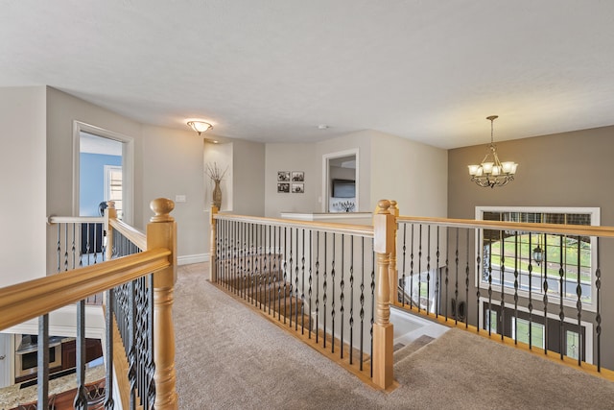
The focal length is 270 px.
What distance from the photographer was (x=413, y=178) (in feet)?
18.3

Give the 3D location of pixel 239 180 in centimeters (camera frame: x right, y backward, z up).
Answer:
(-131, -529, 48)

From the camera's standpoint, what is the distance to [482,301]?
19.2 feet

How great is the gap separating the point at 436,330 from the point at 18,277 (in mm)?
4506

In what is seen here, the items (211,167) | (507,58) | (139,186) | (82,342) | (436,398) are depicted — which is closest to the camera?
(82,342)

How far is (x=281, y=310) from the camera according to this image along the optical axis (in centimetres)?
351

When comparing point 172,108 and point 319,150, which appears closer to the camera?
point 172,108

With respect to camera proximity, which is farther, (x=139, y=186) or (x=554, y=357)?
(x=139, y=186)

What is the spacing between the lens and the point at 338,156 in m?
5.29

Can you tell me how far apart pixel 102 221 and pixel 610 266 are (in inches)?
287

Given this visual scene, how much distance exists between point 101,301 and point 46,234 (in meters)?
0.99

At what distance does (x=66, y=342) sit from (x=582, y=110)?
30.3 feet

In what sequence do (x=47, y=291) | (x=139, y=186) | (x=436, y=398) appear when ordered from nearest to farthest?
(x=47, y=291) < (x=436, y=398) < (x=139, y=186)

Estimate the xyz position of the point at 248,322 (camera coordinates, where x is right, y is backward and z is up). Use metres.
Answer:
(-0.54, -2.54, -1.09)

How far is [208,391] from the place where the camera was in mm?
1644

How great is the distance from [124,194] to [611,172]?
7.70 metres

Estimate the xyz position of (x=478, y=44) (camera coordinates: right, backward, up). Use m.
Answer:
(1.37, -2.18, 1.28)

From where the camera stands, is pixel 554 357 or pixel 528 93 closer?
pixel 554 357

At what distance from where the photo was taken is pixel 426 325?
119 inches

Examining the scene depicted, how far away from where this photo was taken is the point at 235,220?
332 cm

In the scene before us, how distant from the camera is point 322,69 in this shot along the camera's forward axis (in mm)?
2592

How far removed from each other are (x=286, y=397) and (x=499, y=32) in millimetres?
2892

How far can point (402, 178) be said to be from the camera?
17.6 ft
